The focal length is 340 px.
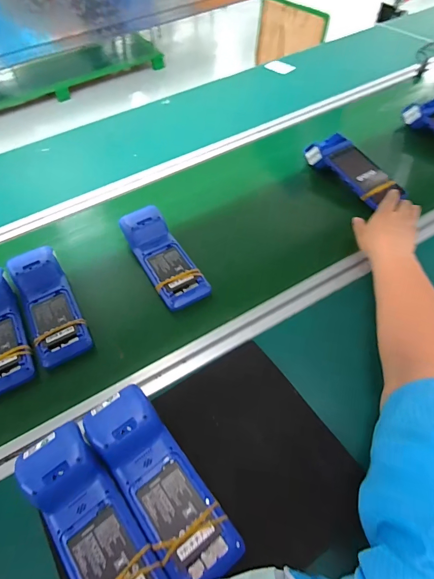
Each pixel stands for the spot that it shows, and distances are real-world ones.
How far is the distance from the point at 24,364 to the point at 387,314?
0.519 m

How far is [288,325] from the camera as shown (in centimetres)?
51.8

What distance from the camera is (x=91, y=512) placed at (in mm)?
362

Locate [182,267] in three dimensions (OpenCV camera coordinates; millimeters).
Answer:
(-62, -37, 591)

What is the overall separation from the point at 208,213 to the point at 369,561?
790 millimetres

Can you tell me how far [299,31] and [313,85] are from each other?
1.466 metres

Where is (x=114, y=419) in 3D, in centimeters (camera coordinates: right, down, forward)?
(-12.5, 15.7, 39.7)

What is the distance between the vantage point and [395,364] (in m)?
0.411

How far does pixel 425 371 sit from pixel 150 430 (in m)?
0.320

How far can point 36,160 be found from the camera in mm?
901

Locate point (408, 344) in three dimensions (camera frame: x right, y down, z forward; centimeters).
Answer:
(22.7, 6.6, 41.6)

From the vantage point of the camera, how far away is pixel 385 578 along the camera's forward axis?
0.687 ft

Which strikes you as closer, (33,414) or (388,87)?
(33,414)

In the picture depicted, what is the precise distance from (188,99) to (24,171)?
499 millimetres

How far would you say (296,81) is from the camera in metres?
1.073

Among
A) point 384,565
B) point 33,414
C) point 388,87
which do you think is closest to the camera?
point 384,565

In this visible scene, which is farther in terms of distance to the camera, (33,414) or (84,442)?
(33,414)

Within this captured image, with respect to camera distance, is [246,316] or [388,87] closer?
[246,316]

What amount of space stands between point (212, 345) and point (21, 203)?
76.7 centimetres

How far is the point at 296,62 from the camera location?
109.7 centimetres

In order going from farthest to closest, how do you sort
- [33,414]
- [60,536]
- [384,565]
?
[33,414], [60,536], [384,565]

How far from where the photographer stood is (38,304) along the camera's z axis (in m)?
0.545

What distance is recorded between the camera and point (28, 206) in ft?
3.129
